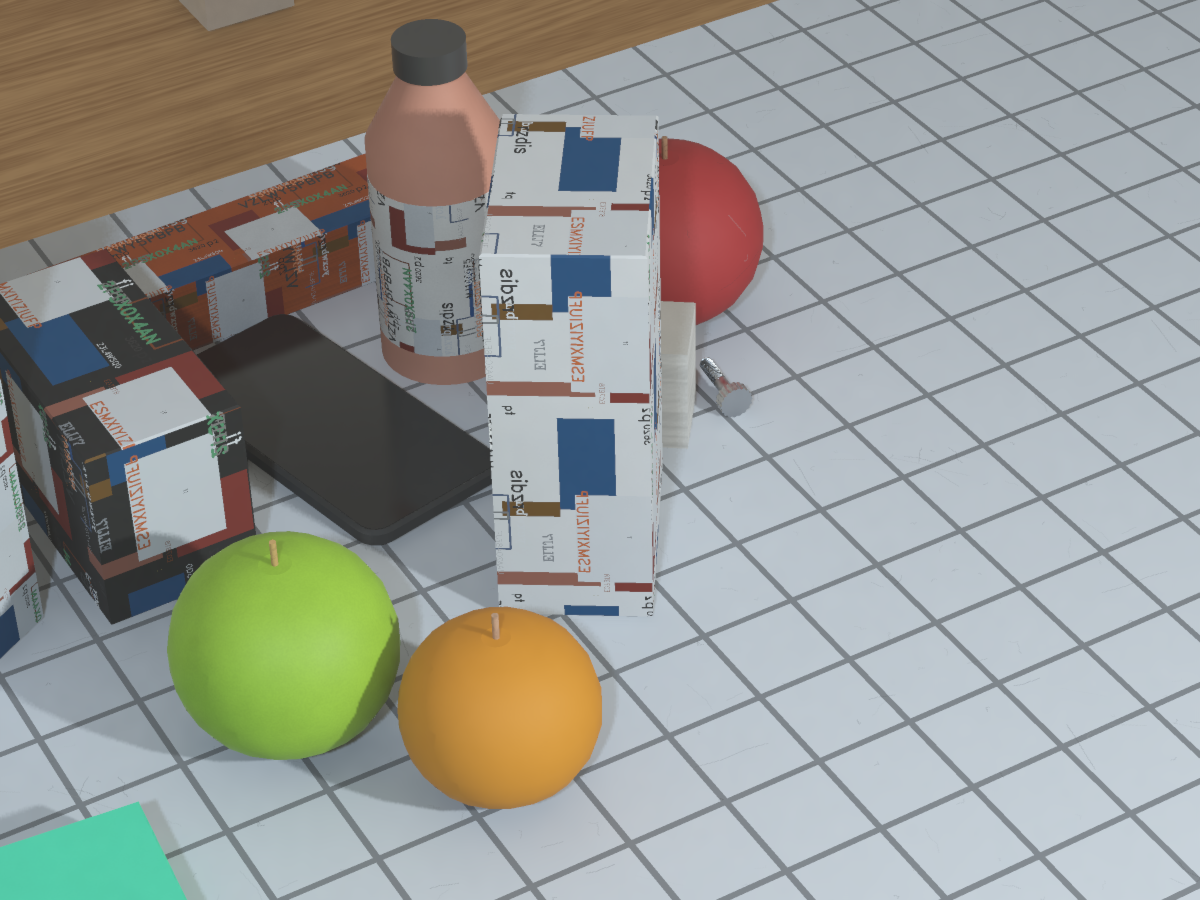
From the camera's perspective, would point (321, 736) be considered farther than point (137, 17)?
No

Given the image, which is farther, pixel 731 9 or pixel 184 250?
pixel 731 9

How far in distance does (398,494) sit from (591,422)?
13.4cm

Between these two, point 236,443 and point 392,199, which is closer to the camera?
point 236,443

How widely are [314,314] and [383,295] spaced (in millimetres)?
64

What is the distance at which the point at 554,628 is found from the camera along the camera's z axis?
1.059 metres

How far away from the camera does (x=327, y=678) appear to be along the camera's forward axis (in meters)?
1.052

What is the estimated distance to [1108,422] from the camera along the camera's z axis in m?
1.242

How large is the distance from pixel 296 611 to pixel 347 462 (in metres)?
0.176

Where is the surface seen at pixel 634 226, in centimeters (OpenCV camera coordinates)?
(1.2, -7.9, 106.4)

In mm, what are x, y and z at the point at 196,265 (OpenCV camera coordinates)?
(-172, -78, 1283)

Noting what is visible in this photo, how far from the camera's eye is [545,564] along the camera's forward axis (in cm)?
113.9

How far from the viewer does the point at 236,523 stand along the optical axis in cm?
116.2

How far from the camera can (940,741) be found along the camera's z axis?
3.598ft

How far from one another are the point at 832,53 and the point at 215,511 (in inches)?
18.46

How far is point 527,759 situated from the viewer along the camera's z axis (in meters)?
1.036

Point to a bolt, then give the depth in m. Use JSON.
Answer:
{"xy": [729, 393], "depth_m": 1.241}

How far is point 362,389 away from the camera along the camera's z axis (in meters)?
1.257
